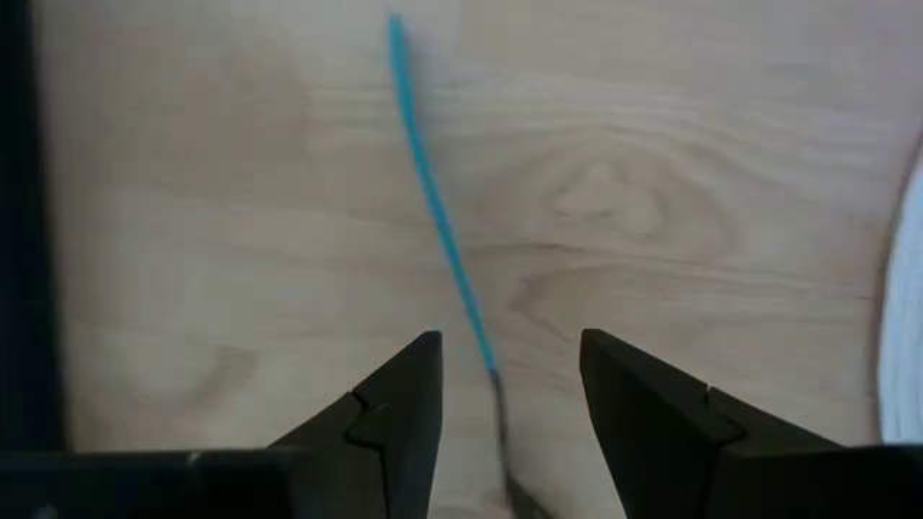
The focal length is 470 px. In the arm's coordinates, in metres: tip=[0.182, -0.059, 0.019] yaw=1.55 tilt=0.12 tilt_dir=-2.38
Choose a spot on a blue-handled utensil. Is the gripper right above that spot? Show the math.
Blue-handled utensil: at (431, 188)
Spot straight below the gripper: (508, 303)
Error right in the picture ≈ -0.023 m
Error up in the picture ≈ 0.034 m
Picture right, in the arm's axes = (cos(yaw), sin(yaw)) = (cos(1.55), sin(1.55)) = (0.021, 1.000)
Picture up, in the arm's axes = (-sin(yaw), cos(yaw)) = (-1.000, 0.021)
Move = error right × picture right + error up × picture up = -0.023 × (0.021, 1.000) + 0.034 × (-1.000, 0.021) = (-0.034, -0.022) m
Goal = tip + move = (0.182, -0.059) + (-0.034, -0.022) = (0.148, -0.081) m
Distance to move = √((-0.034)² + (-0.022)²) = 0.040 m
Lined up (within 0.02 m)? 0.040 ≥ 0.02, so no
